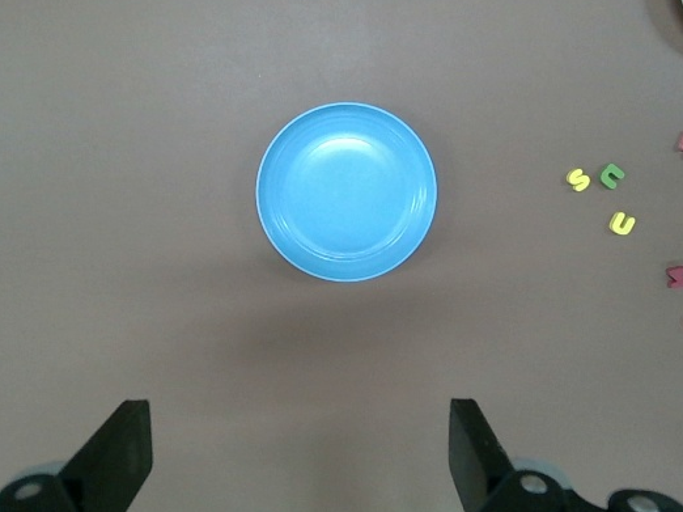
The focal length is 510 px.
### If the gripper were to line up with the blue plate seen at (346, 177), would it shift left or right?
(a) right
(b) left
a

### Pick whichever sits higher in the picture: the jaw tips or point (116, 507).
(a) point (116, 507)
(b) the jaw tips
b

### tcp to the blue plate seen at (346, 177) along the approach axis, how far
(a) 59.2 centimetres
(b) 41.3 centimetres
b

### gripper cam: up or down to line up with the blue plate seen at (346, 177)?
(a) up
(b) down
a

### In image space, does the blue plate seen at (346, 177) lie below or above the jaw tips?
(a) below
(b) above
b

